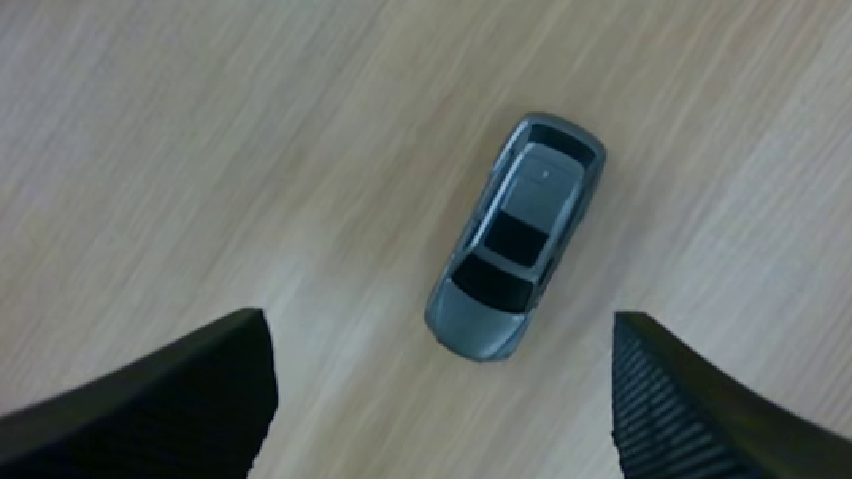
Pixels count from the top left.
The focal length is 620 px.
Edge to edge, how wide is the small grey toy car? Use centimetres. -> Approximately 2.5 centimetres.
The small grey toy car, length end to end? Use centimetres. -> Approximately 6.8 centimetres.
